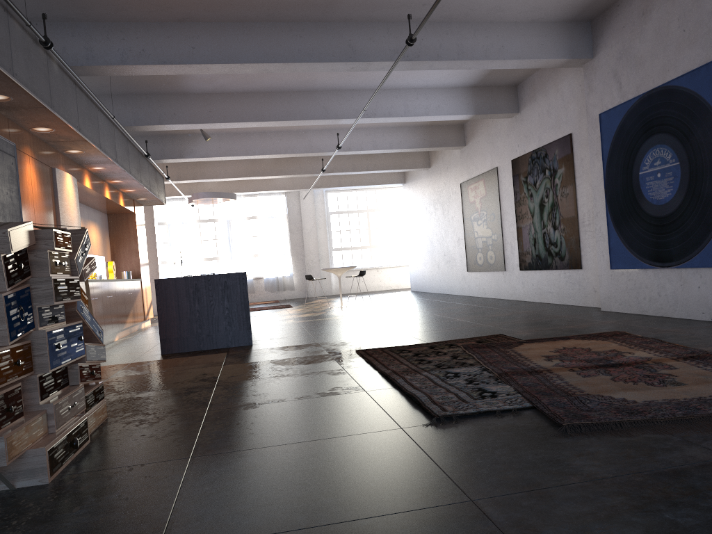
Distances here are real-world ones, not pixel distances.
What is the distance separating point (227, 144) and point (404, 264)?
35.7 ft

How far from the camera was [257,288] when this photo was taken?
2151cm

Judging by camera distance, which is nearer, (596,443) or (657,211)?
(596,443)

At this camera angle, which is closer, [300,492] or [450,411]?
[300,492]

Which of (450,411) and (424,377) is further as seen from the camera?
(424,377)

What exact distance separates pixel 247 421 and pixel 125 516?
1.43 meters

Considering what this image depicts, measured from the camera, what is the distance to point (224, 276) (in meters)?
7.96

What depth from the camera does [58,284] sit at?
11.1 feet

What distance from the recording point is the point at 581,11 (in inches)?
315

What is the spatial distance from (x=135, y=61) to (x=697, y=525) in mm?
7340

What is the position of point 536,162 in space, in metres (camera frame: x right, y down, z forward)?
(2.69, -2.06, 10.76)

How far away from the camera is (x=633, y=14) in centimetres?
749

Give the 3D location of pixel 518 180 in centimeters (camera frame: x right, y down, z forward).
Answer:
(255, -187, 1154)

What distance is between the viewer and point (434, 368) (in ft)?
16.5

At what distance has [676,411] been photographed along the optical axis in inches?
124

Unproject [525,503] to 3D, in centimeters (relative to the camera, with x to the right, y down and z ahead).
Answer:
(51, 79, 219)

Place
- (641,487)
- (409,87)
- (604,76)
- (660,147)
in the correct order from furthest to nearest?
1. (409,87)
2. (604,76)
3. (660,147)
4. (641,487)

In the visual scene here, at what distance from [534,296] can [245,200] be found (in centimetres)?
1309

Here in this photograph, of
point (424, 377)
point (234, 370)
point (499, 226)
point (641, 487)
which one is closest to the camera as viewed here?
point (641, 487)

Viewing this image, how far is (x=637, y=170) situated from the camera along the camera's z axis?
764 cm

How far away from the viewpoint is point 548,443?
2.86 metres

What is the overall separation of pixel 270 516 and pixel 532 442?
1285mm

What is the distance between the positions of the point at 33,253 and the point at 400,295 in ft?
48.8
